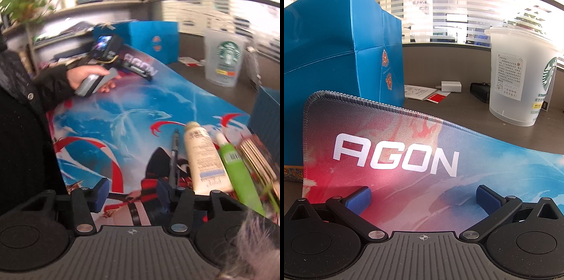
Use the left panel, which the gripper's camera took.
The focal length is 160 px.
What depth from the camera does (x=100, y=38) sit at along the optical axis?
37.1 cm

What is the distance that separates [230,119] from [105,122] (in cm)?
27.2

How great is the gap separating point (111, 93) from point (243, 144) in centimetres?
34.5

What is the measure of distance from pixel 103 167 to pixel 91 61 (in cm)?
31.8

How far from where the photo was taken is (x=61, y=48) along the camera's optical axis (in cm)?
93.4

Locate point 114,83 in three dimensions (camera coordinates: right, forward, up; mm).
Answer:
(-71, 433, 161)

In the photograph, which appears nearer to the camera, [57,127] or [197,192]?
[197,192]

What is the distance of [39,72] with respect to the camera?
2.536ft

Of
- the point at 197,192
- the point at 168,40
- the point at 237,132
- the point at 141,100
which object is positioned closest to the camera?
the point at 197,192

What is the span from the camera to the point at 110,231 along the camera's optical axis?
0.167 ft

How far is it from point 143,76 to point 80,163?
0.951 feet

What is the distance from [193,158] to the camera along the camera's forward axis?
206mm

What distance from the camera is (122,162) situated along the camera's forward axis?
0.782ft

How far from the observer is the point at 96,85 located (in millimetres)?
410

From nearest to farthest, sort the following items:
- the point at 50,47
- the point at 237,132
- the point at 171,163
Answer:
1. the point at 171,163
2. the point at 237,132
3. the point at 50,47

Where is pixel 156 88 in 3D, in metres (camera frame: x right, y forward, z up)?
(0.047, 0.432, 0.145)

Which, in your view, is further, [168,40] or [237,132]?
[168,40]

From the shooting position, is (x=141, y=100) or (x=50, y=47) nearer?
(x=141, y=100)

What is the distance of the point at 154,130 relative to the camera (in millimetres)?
292

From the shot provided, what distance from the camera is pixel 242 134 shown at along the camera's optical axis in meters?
0.270

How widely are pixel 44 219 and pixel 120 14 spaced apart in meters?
1.413

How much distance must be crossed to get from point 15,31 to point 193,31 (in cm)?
116.9

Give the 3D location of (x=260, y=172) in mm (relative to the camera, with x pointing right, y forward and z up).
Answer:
(167, 171, -44)
